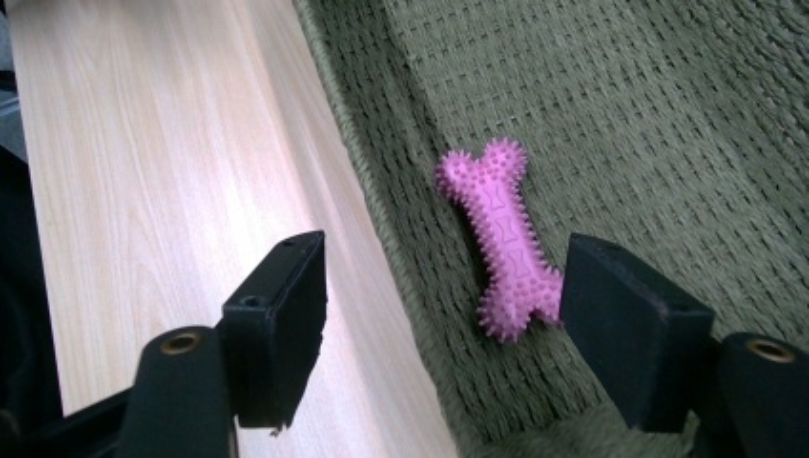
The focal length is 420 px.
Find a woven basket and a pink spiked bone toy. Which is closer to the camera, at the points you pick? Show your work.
Woven basket: pixel (668, 115), depth ≈ 27.5 cm
Pink spiked bone toy: pixel (500, 235), depth ≈ 23.4 cm
Comparison: 23.4 < 27.5
Answer: pink spiked bone toy
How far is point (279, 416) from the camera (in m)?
0.073
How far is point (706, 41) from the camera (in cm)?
28.5
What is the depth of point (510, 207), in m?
0.238
